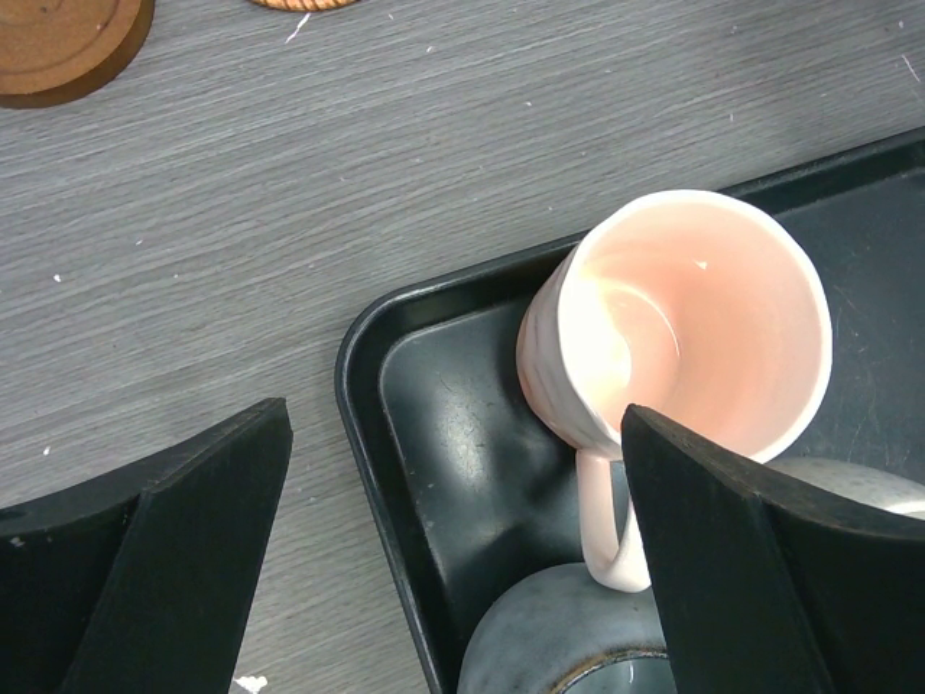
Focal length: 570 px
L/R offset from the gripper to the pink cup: 9 centimetres right
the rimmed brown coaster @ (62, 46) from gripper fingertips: 25 centimetres
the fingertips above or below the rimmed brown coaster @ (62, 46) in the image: below
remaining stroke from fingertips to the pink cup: 8 centimetres
